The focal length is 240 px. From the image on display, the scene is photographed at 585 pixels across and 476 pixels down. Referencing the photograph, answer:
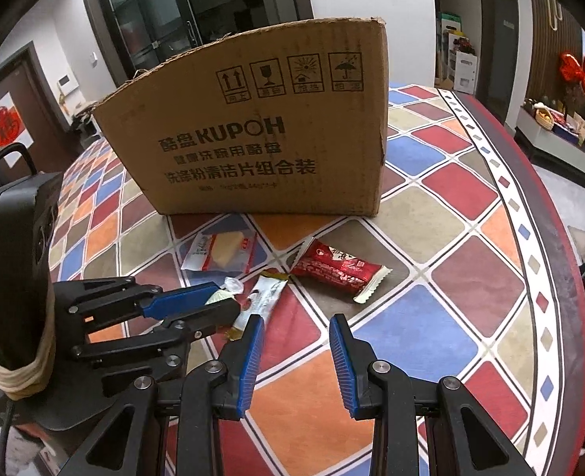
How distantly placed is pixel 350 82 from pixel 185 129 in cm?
11.4

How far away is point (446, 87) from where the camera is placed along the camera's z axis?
1220mm

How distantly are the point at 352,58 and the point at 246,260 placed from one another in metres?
0.154

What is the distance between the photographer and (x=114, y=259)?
22.9 cm

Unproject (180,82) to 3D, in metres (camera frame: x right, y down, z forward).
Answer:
(-0.070, -0.099, 0.118)

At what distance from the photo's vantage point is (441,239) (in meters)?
0.169

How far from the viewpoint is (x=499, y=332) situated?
0.370 ft

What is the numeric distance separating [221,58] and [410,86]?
0.467 metres

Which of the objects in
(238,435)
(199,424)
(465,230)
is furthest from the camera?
(465,230)

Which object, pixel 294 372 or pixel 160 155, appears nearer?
pixel 294 372

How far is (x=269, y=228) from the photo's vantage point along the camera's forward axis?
207 millimetres

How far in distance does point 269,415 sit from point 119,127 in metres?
0.240

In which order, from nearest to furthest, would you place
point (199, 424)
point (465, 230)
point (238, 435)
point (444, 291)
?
point (199, 424), point (238, 435), point (444, 291), point (465, 230)

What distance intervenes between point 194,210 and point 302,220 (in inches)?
4.38

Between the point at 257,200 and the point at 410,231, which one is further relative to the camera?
the point at 257,200

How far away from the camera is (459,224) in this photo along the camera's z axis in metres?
0.173

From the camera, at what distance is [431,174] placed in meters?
0.216

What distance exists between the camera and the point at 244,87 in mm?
120

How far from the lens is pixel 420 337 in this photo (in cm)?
12.8

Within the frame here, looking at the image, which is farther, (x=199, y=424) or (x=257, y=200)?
(x=257, y=200)

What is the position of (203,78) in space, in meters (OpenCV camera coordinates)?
(-0.053, -0.096, 0.116)

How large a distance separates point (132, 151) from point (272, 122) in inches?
5.17

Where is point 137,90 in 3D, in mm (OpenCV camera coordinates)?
(-109, -106, 121)
